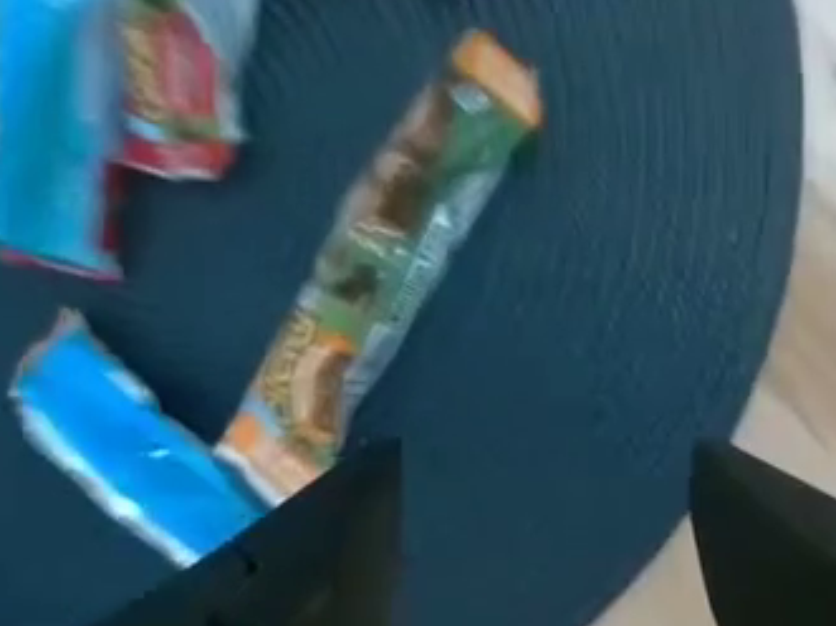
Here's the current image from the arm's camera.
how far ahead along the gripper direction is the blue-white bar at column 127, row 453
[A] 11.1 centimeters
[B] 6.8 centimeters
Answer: A
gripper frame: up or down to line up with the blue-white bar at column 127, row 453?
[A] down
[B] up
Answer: A
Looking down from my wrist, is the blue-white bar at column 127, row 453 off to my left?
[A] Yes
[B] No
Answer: A
